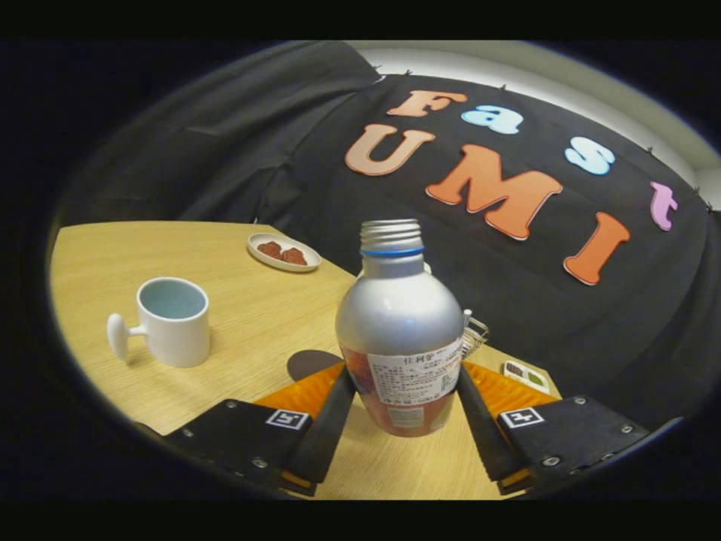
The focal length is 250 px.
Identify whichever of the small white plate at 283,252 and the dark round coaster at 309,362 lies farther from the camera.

The small white plate is further away.

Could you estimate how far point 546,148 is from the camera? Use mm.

It's 534 mm away.

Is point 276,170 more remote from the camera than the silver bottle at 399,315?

yes

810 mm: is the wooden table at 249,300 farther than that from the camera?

no

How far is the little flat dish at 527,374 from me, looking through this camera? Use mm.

The little flat dish at 527,374 sits about 495 mm away.

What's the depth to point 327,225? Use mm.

About 914 mm.

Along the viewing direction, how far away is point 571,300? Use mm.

It's 561 mm away.

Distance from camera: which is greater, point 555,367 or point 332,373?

Point 555,367 is deeper.

